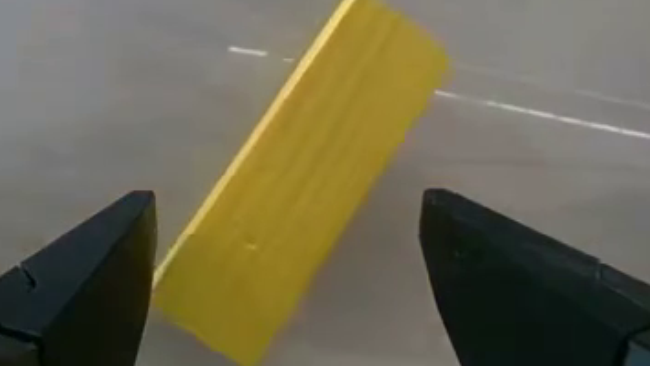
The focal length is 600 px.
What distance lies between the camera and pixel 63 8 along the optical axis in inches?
4.56

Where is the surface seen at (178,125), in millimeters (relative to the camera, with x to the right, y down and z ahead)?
(-31, -12, 122)

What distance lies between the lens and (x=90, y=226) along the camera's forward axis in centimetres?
8.6

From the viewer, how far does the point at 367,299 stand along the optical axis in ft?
0.43

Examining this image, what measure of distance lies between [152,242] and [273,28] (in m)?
0.05

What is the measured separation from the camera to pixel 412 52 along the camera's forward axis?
10.7 cm

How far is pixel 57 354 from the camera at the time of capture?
0.200 feet

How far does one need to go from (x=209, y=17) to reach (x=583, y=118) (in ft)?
0.28

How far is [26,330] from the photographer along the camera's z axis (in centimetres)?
5.8

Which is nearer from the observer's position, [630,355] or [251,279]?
[630,355]

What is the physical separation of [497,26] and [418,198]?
42 millimetres

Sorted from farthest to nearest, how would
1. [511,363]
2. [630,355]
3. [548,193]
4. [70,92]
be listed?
1. [548,193]
2. [70,92]
3. [511,363]
4. [630,355]

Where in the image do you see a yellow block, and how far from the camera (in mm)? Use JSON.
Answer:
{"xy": [303, 169], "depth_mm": 104}

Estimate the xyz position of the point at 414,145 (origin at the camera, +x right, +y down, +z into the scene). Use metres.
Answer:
(0.019, -0.008, 0.132)

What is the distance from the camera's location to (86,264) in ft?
0.24

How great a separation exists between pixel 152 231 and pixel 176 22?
0.05m

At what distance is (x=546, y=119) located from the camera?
0.452 ft

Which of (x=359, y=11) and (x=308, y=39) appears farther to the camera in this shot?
(x=308, y=39)
